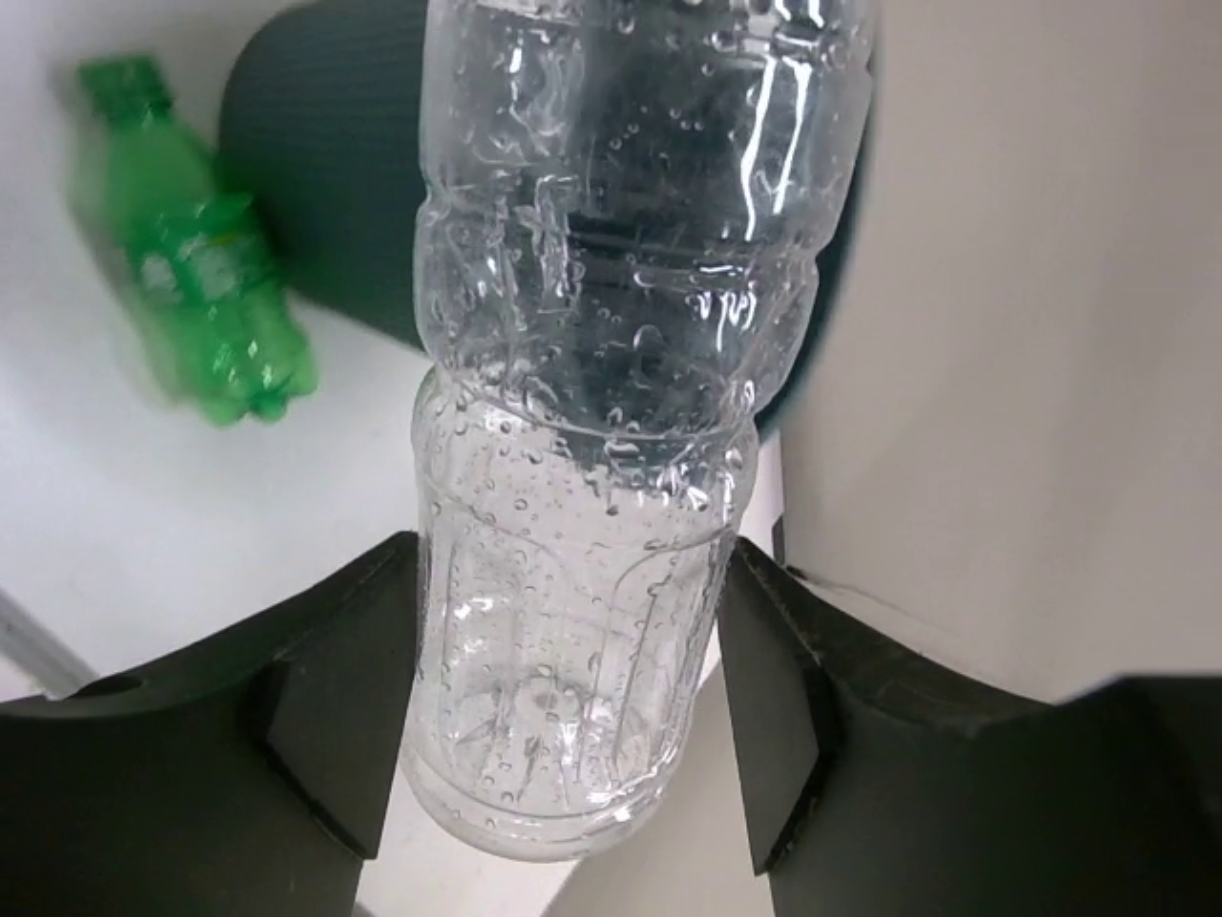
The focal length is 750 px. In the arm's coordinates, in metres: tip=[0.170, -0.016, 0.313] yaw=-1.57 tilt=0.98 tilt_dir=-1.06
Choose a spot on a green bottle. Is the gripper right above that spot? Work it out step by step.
Green bottle: pixel (226, 348)
Spot straight below the gripper: (26, 311)
Offset right in the image: about 0.059 m
Offset up in the image: about -0.022 m
Image right, in the arm's axes = (cos(yaw), sin(yaw)) = (cos(-1.57), sin(-1.57)) = (0.001, -1.000)
Image up, in the arm's axes = (-sin(yaw), cos(yaw)) = (1.000, 0.001)
Move = offset right * image right + offset up * image up = 0.059 * (0.001, -1.000) + (-0.022) * (1.000, 0.001) = (-0.022, -0.059) m
Target = tip + move = (0.170, -0.016) + (-0.022, -0.059) = (0.148, -0.075) m
Distance to move = sqrt((-0.022)^2 + (-0.059)^2) = 0.063 m
Lined up (within 0.02 m)? 0.063 >= 0.02, so no
